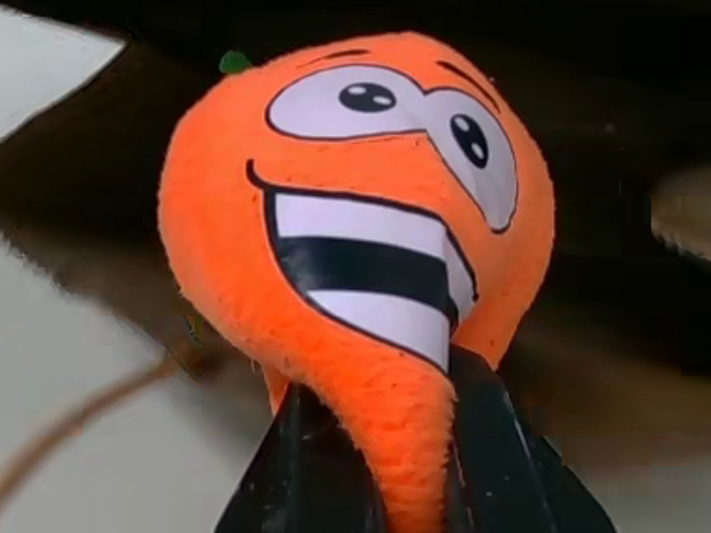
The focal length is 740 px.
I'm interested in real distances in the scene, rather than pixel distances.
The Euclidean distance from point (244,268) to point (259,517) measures 0.032 m.
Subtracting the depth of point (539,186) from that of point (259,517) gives -0.060 m.
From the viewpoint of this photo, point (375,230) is 0.084 m away.
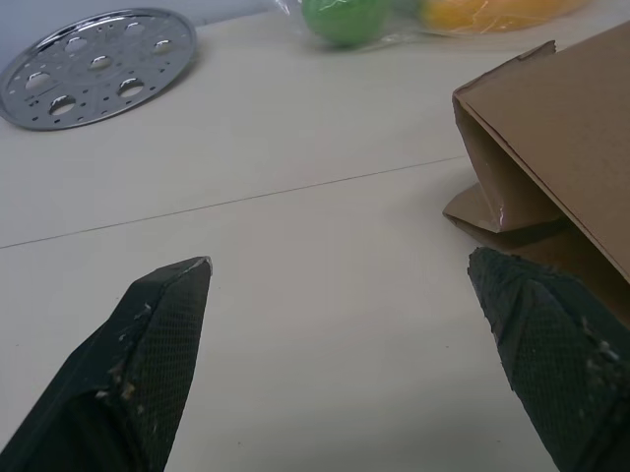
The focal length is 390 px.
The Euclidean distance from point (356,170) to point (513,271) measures 0.182 m.
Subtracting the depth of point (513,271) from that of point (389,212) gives 0.146 m.
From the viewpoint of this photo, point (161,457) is 0.068 m away.
